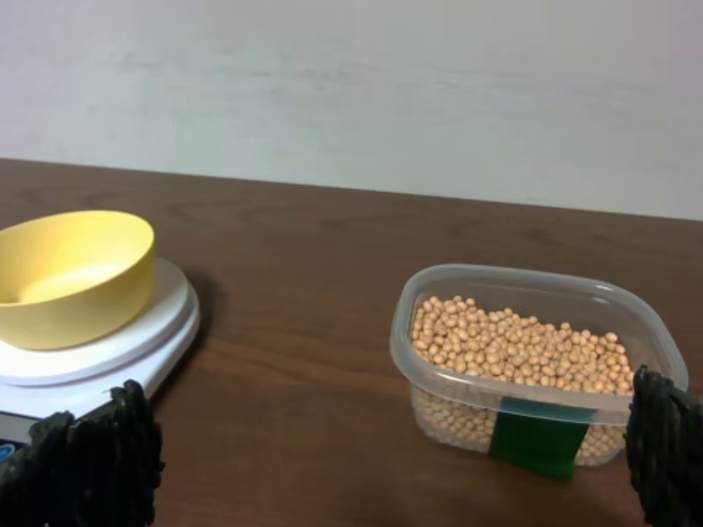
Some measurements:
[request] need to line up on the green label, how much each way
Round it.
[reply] right: 8cm / down: 13cm
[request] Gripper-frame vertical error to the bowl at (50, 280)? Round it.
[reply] down: 8cm
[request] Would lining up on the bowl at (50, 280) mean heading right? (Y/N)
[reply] N
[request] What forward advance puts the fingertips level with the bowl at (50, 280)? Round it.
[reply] about 23cm
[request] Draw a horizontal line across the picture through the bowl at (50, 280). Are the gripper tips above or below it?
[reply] below
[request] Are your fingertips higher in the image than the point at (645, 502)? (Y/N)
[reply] Y
